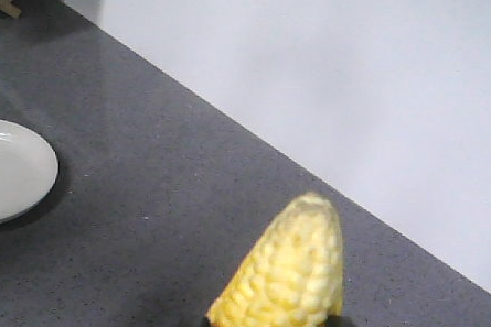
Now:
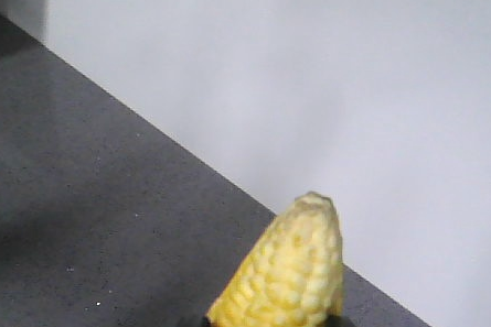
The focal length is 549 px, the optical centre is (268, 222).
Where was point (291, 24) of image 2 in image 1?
[340, 0]
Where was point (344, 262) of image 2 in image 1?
[381, 219]
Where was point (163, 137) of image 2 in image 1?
[212, 109]
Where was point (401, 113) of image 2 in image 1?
[439, 78]
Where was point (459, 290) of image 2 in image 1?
[488, 238]
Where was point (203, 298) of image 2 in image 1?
hidden
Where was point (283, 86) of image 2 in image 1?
[329, 57]
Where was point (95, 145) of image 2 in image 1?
[152, 115]
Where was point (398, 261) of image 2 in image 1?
[432, 215]
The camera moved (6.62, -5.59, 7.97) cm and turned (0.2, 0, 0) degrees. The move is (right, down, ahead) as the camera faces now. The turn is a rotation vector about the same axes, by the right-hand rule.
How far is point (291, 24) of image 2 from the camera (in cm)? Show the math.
In image 1: (340, 0)
Lens distortion: small
With the camera's turn undone = (340, 0) rotated by (-0.2, 0, 0) degrees = (340, 2)
Shift in x = 340 - 291 = 49 px
Pixels from centre = 340 - 268 = 72 px
Depth = (focal length * move right - pixels from centre * move ahead) / shift = (549 * 6.62 - 72 * 7.97) / 49 = (3634.38 - 573.84) / 49 = 3060.54 / 49 = 62.5 cm
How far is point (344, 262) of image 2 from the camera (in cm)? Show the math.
In image 1: (381, 219)
Lens distortion: small
With the camera's turn undone = (381, 219) rotated by (-0.2, 0, 0) degrees = (381, 221)
Shift in y = 221 - 262 = -41 px
Pixels from centre = 221 - 222 = -1 px
Depth = (focal length * move down - pixels from centre * move ahead) / shift = (549 * (-5.59) - (-1) * 7.97) / (-41) = (-3068.91 - (-7.97)) / (-41) = -3060.94 / (-41) = 74.7 cm
